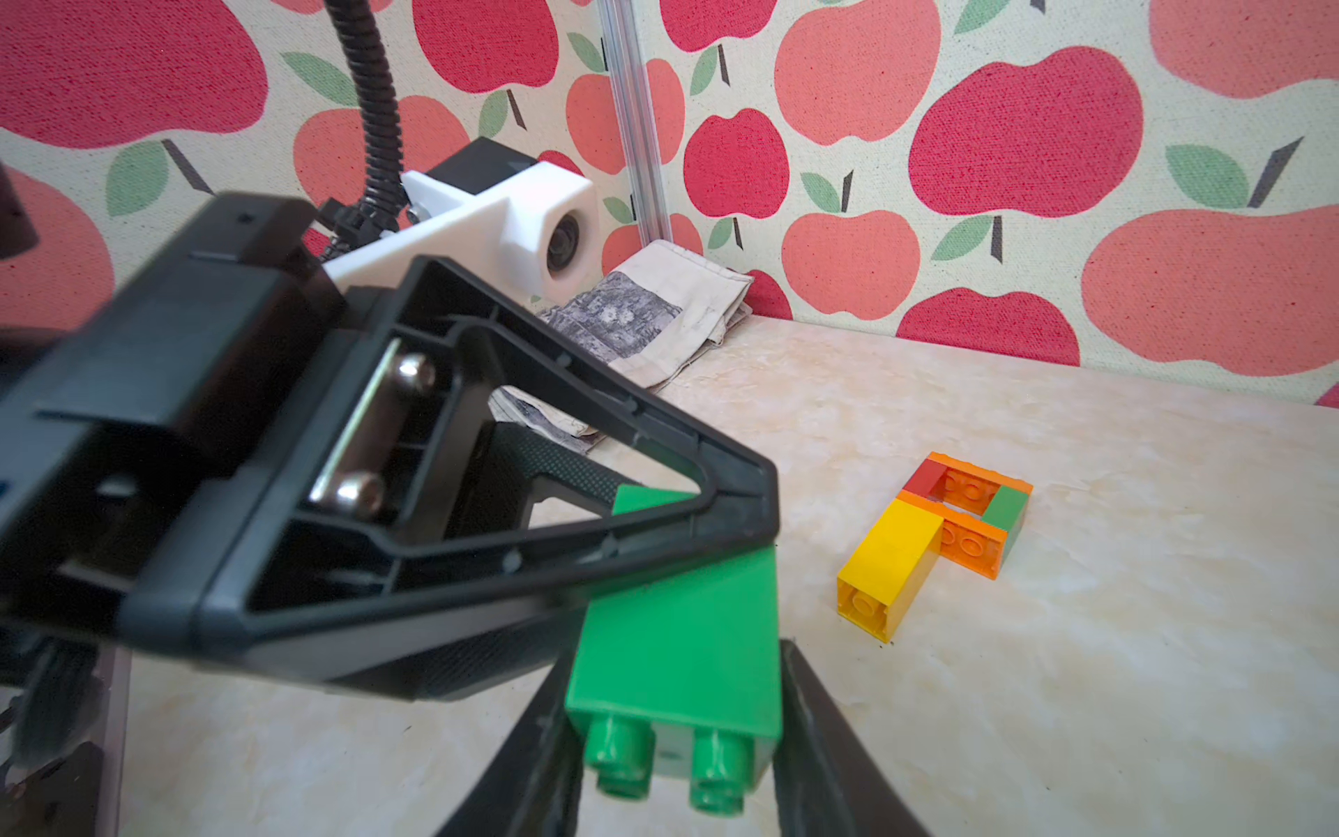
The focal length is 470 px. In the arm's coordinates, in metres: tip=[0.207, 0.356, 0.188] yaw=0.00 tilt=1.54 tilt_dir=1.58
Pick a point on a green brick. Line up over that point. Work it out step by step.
Green brick: at (676, 669)
Going straight down, the gripper lands: below the picture
Offset right in the picture ≈ 0.003 m
Offset up in the picture ≈ -0.007 m, ignoring height (the point only appears above the landing spot because of the viewpoint)
Picture right, in the arm's axes = (cos(yaw), sin(yaw)) = (cos(0.00), sin(0.00)) = (1.000, 0.000)
Picture up, in the arm's axes = (-sin(yaw), cos(yaw)) = (0.000, 1.000)
Move = offset right · picture right + offset up · picture up = 0.003 · (1.000, 0.000) + (-0.007) · (0.000, 1.000) = (0.003, -0.007) m
Goal = tip + move = (0.207, 0.356) + (0.003, -0.007) = (0.210, 0.349) m
Length of the move = √(0.003² + (-0.007)²) = 0.008 m
Lined up before the move (within 0.02 m)? 0.008 < 0.02, so yes
